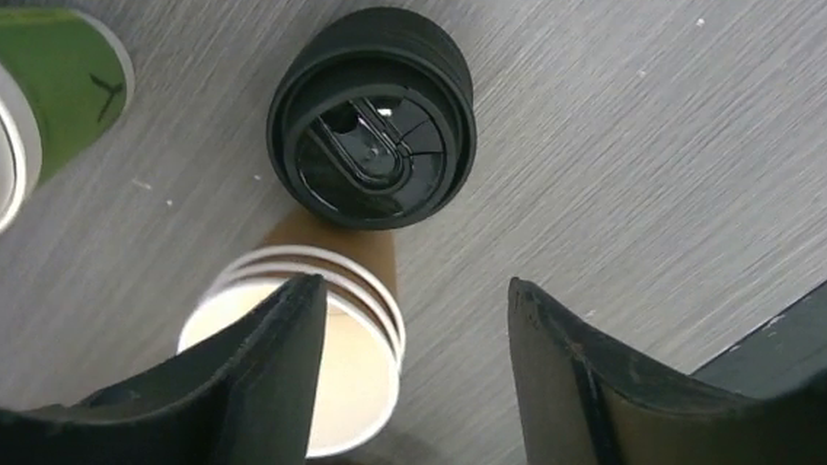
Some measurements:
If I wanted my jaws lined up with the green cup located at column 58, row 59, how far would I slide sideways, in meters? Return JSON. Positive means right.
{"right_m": -0.147}
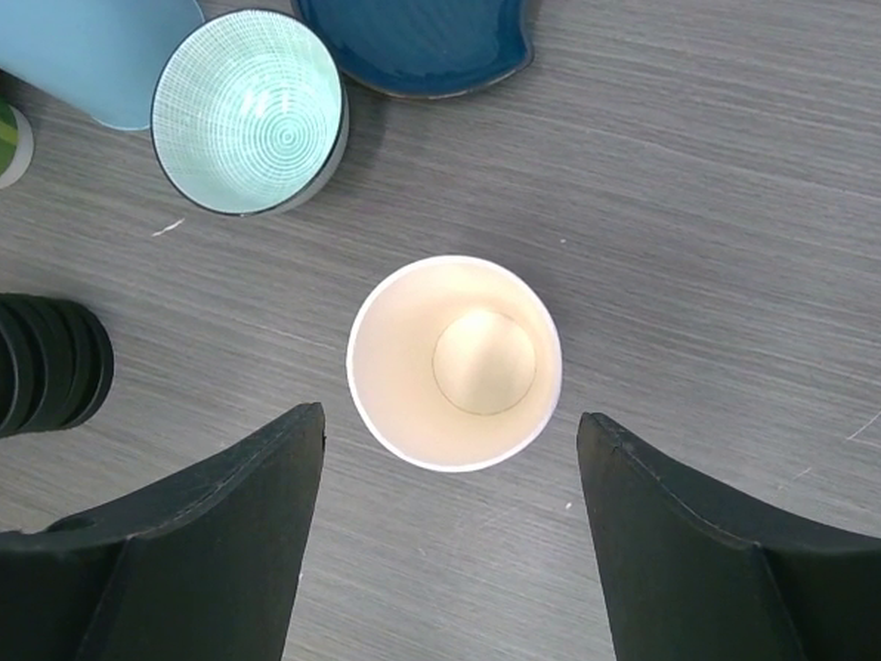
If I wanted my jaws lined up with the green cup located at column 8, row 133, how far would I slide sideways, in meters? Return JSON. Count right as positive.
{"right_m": -0.295}
